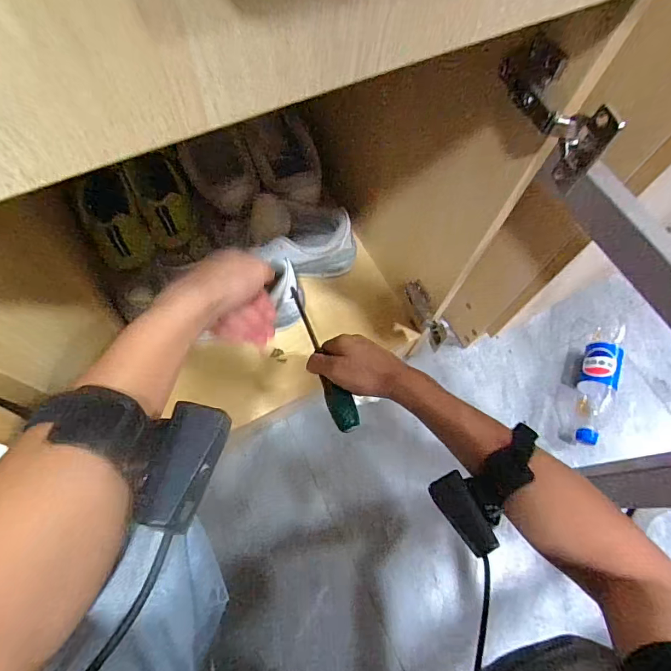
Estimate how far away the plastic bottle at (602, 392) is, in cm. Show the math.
Edges: (616, 329), (592, 446)
Actual size ~ 20.1 cm
Size in the image = sqrt((616 - 592)**2 + (446 - 329)**2) = 119 px
Focal length ~ 430 px
Depth = focal length * actual size / size in the image = 430 * 20.1 / 119 = 72.6 cm
